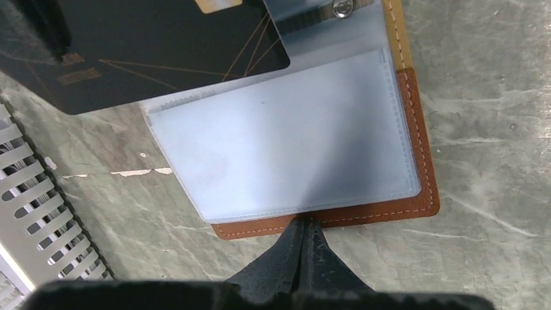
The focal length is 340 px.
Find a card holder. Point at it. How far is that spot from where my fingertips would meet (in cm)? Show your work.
Where the fingertips would meet: pixel (307, 225), depth ≈ 14.9 cm
Card holder: pixel (221, 125), depth ≈ 12.5 cm
Forward = object depth - fingertip depth = 12.5 - 14.9 = -2.4 cm
Right of the fingertips ≈ -3.1 cm
Down from the fingertips ≈ -3.9 cm
Total distance = √(forward² + right² + down²) = √((-2.4)² + (-3.1)² + (-3.9)²) = 5.5 cm
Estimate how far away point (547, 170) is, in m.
0.117
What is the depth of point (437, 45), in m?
0.105
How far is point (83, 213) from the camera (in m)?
0.189
